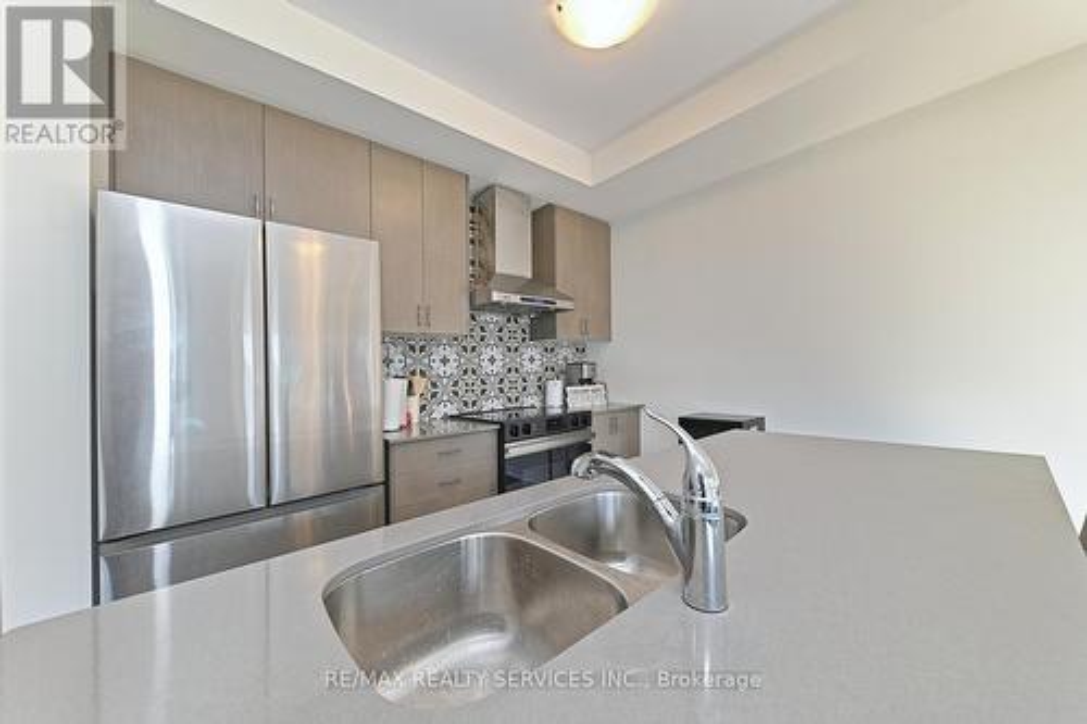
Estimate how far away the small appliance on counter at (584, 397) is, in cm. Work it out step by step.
Endpoints: (565, 399), (607, 396)
True size ≈ 35.1 cm
Size in the image = √((607 − 565)² + (399 − 396)²) = 42 px
Focal length ≈ 430 px
Distance from the camera = focal length × true size ÷ size in the image = 430 × 35.1 ÷ 42 = 359.4 cm
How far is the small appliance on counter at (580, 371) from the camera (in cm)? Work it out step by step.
Endpoints: (564, 373), (597, 373)
True size ≈ 28.6 cm
Size in the image = 597 − 564 = 33 px
Distance from the camera = focal length × true size ÷ size in the image = 430 × 28.6 ÷ 33 = 372.7 cm
